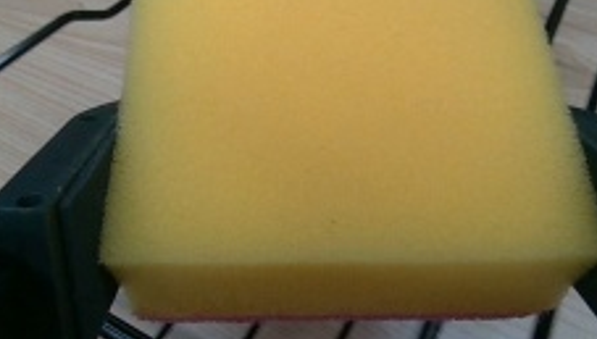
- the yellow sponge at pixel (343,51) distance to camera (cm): 8.2
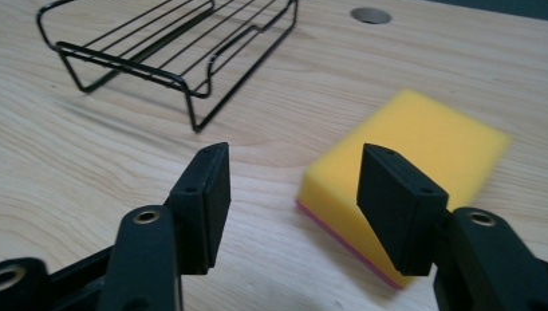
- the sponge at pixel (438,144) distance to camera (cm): 16.1
